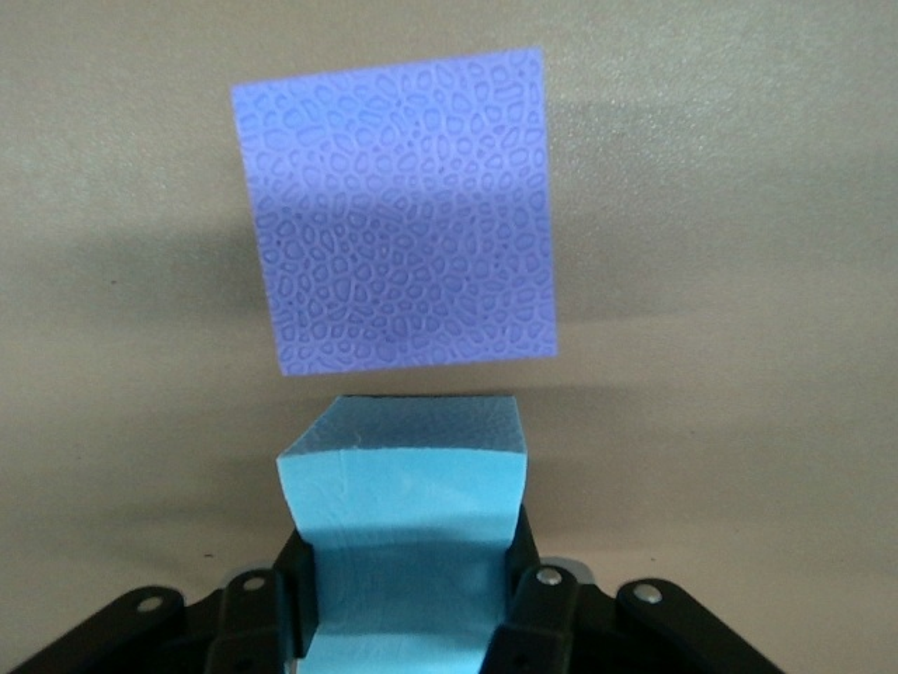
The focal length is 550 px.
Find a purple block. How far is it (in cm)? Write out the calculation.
Location: (397, 179)
Endpoints: (386, 68), (409, 366)
Apparent size = √((409 - 386)² + (366 - 68)²) = 299 px
Actual size ≈ 9.0 cm
Distance = focal length · actual size / apparent size = 550 · 9.0 / 299 = 16.6 cm
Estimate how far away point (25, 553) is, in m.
0.212
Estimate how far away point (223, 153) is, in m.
0.166
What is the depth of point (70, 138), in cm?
16.7
